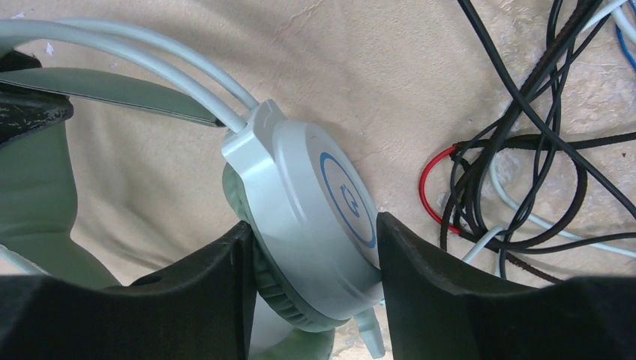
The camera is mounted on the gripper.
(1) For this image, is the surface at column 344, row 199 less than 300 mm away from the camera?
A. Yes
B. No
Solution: A
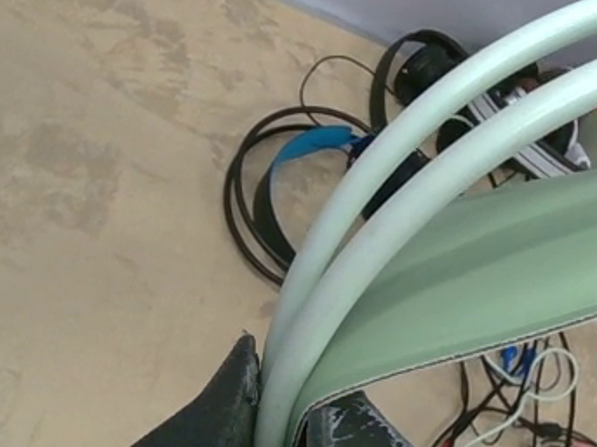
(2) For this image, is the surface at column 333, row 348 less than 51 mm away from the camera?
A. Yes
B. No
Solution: B
